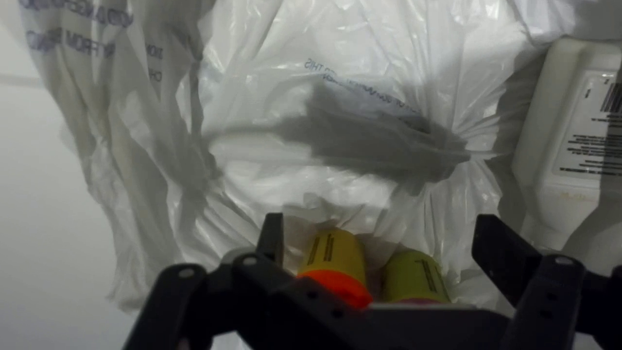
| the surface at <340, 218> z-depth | 0.223 m |
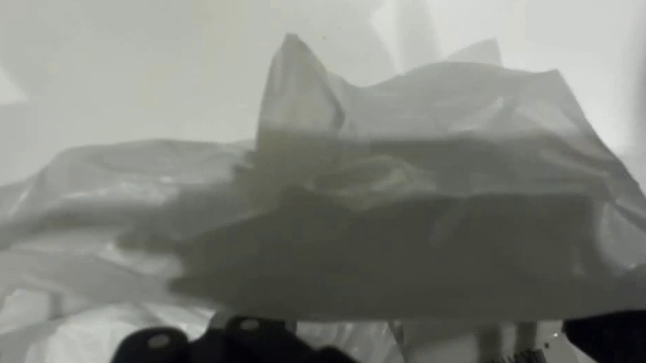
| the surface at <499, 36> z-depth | 0.162 m |
